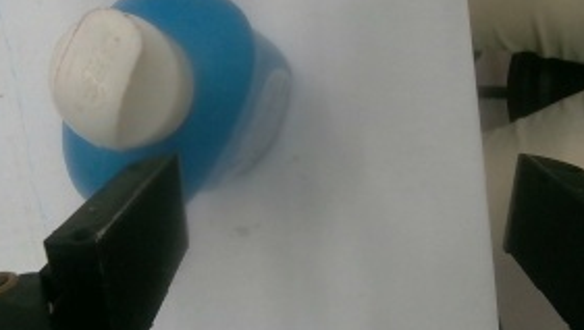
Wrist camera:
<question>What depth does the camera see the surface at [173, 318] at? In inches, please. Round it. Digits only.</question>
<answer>12</answer>
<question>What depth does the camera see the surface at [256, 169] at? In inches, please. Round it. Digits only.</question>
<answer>12</answer>
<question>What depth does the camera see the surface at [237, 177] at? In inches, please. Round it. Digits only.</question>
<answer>12</answer>
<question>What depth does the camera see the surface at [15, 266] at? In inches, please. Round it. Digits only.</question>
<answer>13</answer>
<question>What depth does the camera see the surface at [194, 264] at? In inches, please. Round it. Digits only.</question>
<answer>12</answer>
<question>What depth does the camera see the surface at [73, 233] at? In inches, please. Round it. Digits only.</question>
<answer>3</answer>
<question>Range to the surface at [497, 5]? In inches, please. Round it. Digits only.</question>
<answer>16</answer>
